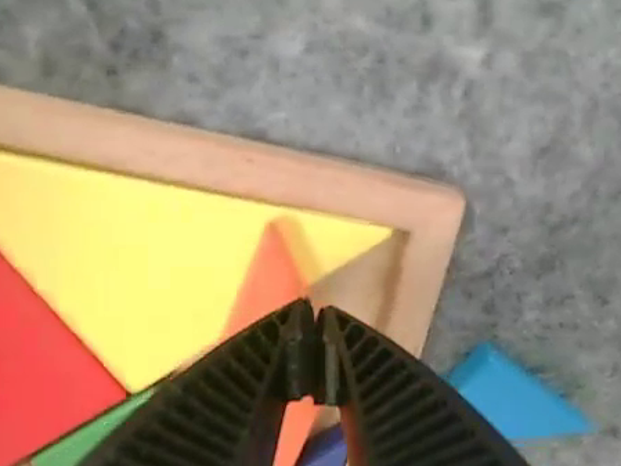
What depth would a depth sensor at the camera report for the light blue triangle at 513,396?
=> about 5.8 in
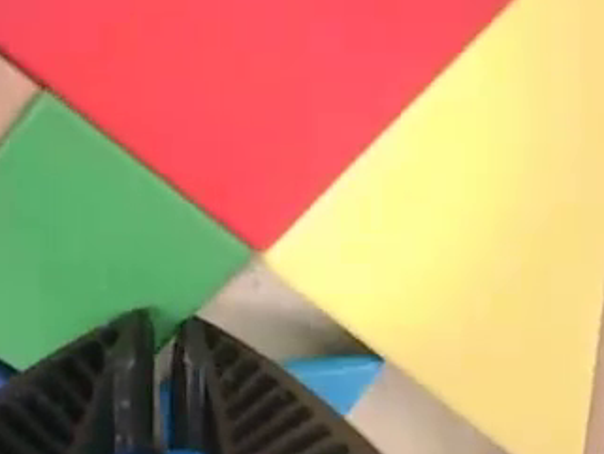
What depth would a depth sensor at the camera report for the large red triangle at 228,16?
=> about 4.5 in
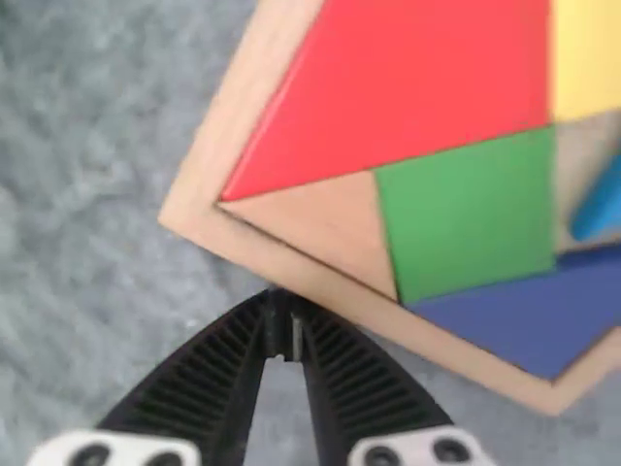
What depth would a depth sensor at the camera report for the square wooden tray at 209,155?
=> about 4.2 in
